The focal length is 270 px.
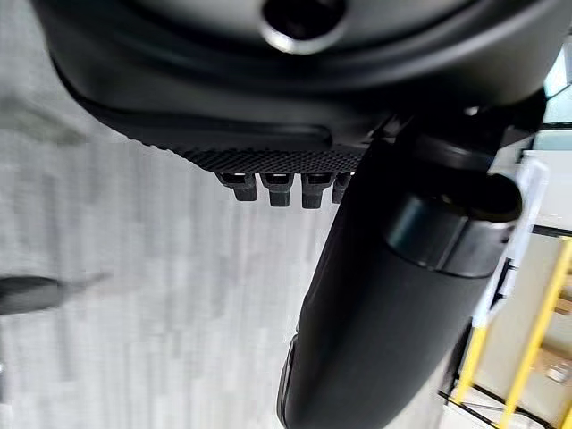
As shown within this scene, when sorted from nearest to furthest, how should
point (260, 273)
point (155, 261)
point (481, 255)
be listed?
point (481, 255) < point (155, 261) < point (260, 273)

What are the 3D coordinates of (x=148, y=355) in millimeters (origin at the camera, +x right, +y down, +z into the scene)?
(-370, 318, 667)

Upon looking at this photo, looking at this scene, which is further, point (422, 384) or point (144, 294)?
point (144, 294)

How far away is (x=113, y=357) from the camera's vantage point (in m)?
0.609

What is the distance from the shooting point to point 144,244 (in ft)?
1.939

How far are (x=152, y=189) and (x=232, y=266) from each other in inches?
11.65

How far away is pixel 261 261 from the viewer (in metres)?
0.823

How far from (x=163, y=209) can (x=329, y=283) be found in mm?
626

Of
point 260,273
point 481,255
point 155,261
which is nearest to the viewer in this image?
point 481,255

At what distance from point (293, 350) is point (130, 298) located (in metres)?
0.662

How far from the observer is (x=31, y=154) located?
0.442 meters

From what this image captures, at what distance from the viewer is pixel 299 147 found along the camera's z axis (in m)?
0.060

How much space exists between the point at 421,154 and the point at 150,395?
2.925 ft

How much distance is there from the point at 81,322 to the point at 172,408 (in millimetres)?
389

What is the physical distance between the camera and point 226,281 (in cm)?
75.9

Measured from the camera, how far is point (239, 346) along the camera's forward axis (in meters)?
0.861

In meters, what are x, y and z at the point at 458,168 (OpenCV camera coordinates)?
(0.027, -0.010, 0.045)

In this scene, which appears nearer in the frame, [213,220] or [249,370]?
[213,220]

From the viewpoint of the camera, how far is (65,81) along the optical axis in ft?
0.162

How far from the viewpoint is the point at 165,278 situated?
2.103ft

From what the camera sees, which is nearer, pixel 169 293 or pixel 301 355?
pixel 301 355

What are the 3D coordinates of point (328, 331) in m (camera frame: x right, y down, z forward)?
(0.006, 0.021, 0.054)
